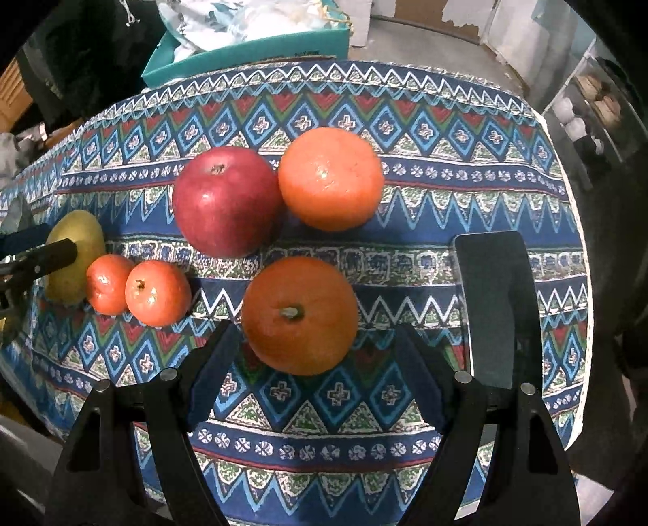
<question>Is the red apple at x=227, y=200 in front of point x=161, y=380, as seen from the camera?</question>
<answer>no</answer>
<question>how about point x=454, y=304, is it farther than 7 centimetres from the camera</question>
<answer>yes</answer>
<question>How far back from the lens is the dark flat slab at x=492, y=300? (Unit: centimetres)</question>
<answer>about 14.2 centimetres</answer>
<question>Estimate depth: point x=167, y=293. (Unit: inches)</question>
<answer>about 5.1 inches</answer>
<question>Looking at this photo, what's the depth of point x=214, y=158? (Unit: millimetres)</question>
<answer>about 126 millimetres</answer>
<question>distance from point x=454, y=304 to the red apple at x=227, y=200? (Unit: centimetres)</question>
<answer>about 16.1 centimetres</answer>
